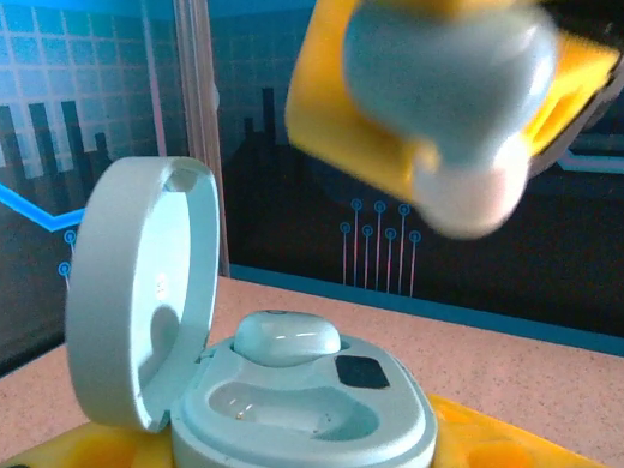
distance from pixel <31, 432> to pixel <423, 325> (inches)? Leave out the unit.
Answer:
18
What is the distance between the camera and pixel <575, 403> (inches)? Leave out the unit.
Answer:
18
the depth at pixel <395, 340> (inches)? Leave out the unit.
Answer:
23
